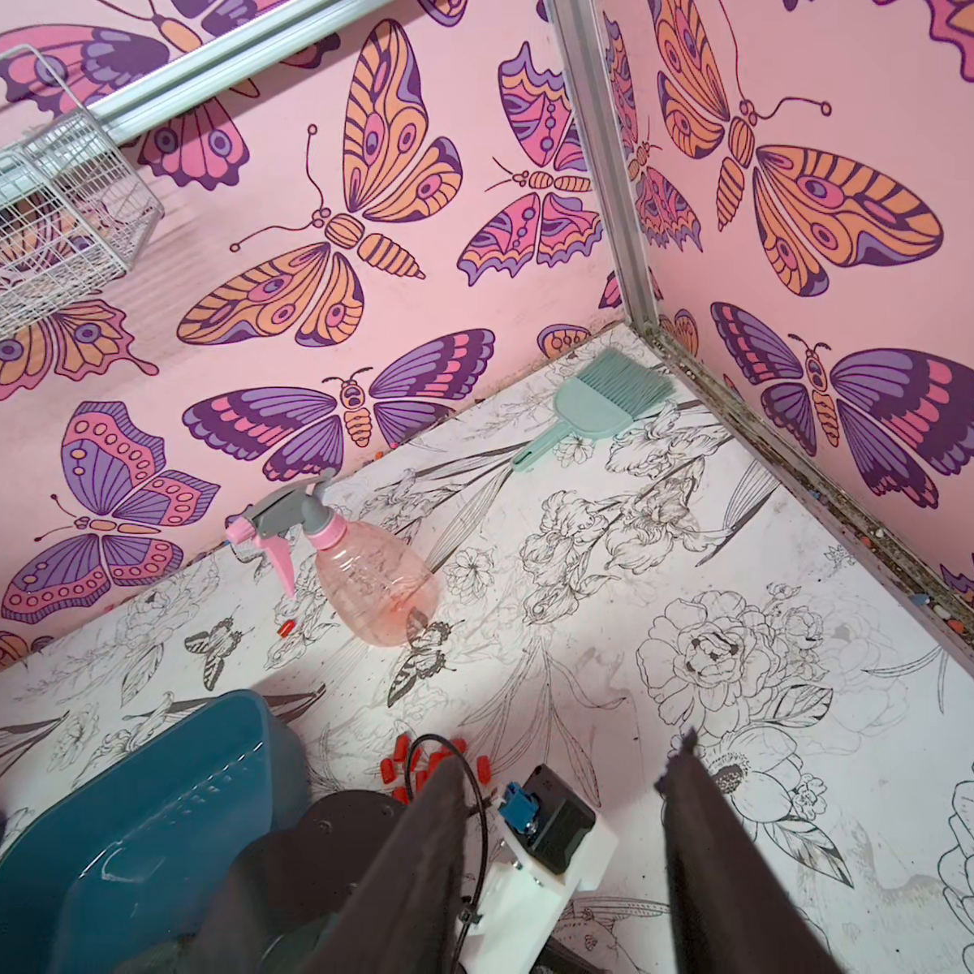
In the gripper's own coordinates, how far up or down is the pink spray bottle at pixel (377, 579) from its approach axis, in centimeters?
19.6 cm down
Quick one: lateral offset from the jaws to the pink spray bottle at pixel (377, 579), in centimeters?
16.6 cm left
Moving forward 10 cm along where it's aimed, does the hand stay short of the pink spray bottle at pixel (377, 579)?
yep
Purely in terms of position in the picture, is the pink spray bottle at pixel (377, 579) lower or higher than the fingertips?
higher
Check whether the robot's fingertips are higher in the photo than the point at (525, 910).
yep
